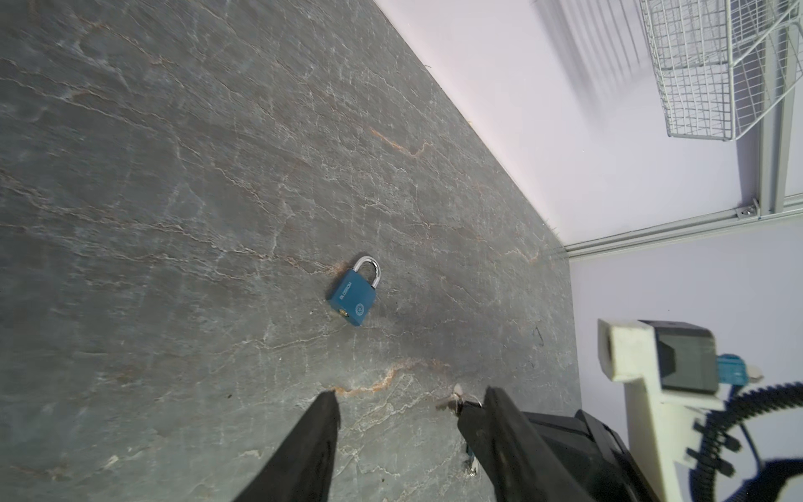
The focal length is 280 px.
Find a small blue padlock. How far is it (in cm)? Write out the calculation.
Location: (352, 298)
Endpoints: (343, 278), (374, 299)
Apparent size = sqrt((374 - 343)^2 + (299 - 278)^2) = 37 px
True size: about 3.6 cm
Depth = focal length * true size / apparent size = 280 * 3.6 / 37 = 27.2 cm
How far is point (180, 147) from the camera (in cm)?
19.9
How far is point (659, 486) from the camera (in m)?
0.149
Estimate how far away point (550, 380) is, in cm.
55.5
